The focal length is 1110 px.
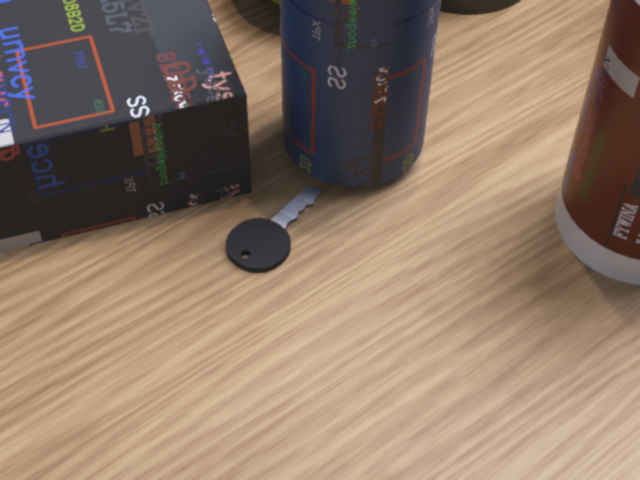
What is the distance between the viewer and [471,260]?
0.441m

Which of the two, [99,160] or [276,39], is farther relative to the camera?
[276,39]

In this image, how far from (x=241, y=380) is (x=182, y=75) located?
0.118 meters

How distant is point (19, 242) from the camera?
439 millimetres

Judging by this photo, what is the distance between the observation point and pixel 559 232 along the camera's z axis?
1.480 feet

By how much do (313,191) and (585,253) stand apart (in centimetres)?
11.3

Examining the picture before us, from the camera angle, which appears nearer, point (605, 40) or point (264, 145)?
point (605, 40)

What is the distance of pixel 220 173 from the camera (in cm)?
44.7

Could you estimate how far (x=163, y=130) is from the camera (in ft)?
1.373

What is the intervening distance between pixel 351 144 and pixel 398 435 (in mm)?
118

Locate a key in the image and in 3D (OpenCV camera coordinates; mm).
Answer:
[267, 236], at (-21, -1, 444)

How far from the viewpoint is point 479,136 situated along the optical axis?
48.5 cm

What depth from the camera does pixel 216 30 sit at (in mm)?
441

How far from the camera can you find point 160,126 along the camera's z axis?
0.417m

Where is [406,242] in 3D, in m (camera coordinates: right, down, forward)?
(0.035, 0.001, 0.447)

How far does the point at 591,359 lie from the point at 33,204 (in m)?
0.220

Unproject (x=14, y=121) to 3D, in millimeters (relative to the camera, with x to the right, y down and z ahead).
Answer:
(-112, -44, 407)

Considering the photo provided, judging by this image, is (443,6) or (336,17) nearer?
(336,17)
